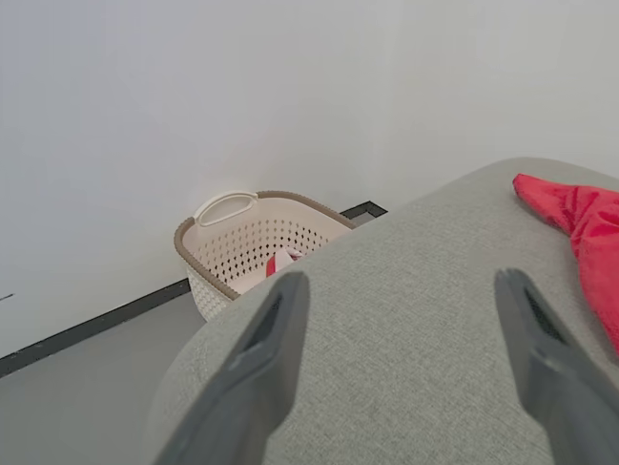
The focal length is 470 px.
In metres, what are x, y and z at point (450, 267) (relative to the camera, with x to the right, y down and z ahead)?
(0.100, 0.026, 0.328)

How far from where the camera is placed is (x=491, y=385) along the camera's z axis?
250 mm

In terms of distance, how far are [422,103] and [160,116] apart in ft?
1.479

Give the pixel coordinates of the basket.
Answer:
(254, 241)

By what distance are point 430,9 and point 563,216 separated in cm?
56.7

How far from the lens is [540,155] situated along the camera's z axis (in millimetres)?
713

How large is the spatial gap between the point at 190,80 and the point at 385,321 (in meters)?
0.595

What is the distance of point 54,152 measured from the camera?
721 mm

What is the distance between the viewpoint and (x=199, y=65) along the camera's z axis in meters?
0.754

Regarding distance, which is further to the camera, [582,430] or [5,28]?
[5,28]

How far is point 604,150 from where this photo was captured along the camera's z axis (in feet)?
2.073

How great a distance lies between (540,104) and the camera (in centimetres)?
68.5

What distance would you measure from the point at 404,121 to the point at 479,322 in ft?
2.298

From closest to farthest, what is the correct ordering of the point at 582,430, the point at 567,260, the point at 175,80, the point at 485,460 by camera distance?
the point at 582,430, the point at 485,460, the point at 567,260, the point at 175,80

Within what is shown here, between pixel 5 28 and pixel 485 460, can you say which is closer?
pixel 485 460

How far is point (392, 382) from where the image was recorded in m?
0.259

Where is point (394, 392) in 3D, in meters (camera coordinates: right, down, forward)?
(0.045, 0.087, 0.254)

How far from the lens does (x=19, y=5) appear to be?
0.604 m
